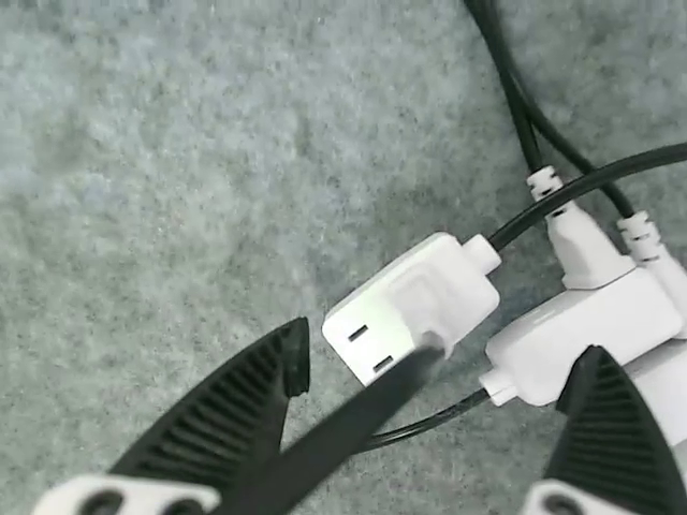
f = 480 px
Q1. Identify the one closer to the camera: the surface at x=207, y=418 or the surface at x=668, y=429. Reply in plain English.
A1. Between the surface at x=668, y=429 and the surface at x=207, y=418, the nearer to the camera turns out to be the surface at x=207, y=418.

Q2. Camera distance of the surface at x=492, y=324 (centimetres)? A rough figure will do. Reply in plain English.
A2. The z-distance from the camera to the surface at x=492, y=324 is 17 cm.

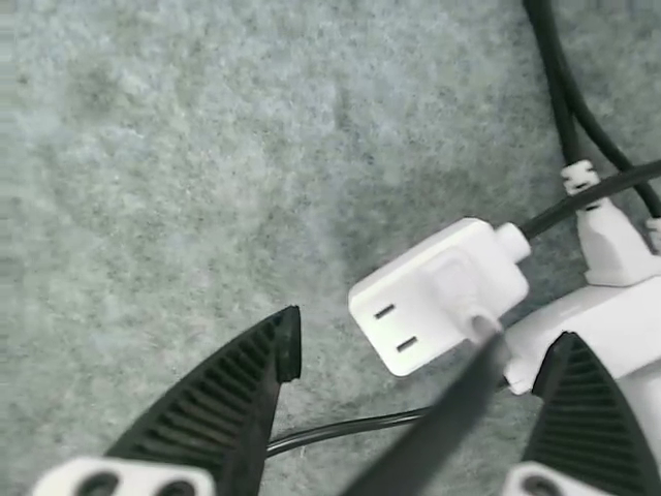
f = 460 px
Q3. Camera distance of the surface at x=60, y=198 (centimetres)? A rough figure will do. Reply in plain English.
A3. The z-distance from the camera to the surface at x=60, y=198 is 16 cm.

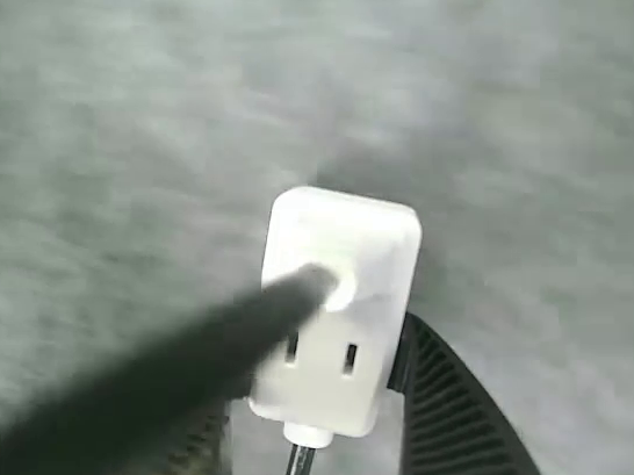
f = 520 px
Q4. Camera distance of the surface at x=24, y=5 (centimetres)? A rough figure will do. Reply in plain English.
A4. The z-distance from the camera to the surface at x=24, y=5 is 12 cm.

